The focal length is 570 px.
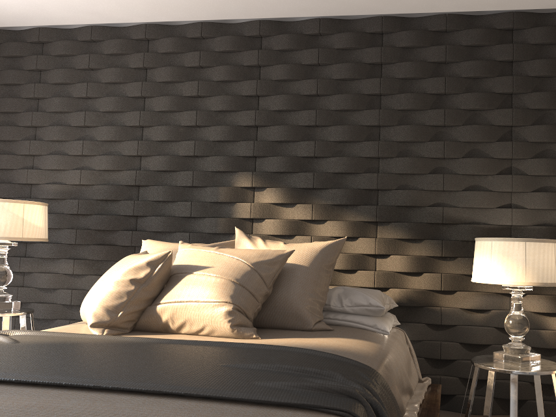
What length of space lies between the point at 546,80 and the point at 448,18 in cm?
70

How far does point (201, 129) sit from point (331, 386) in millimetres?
2490

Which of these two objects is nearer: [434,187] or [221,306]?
[221,306]

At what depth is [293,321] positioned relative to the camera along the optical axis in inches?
110

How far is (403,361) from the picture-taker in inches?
108

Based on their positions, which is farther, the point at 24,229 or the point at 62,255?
the point at 62,255

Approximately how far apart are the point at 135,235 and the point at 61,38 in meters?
1.51

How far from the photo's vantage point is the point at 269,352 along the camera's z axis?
6.94ft

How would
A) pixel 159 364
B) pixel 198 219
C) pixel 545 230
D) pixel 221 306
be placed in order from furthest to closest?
pixel 198 219, pixel 545 230, pixel 221 306, pixel 159 364

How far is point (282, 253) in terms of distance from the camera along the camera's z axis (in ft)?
9.21

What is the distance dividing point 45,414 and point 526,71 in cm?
299

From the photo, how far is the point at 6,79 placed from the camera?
4264 millimetres

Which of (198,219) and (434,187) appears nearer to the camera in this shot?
(434,187)

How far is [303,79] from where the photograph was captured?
366 centimetres

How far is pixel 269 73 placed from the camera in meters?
3.74

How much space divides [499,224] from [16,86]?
3.41m

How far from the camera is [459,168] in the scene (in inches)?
131

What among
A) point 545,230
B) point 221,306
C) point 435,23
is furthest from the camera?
point 435,23

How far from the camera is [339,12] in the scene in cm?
355

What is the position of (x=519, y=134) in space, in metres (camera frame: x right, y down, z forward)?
(1.44, -0.44, 3.26)

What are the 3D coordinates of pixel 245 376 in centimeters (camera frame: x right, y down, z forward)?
(-10, 51, 179)

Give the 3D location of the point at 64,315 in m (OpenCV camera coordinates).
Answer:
(-1.39, 0.70, 4.02)

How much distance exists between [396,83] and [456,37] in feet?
1.53
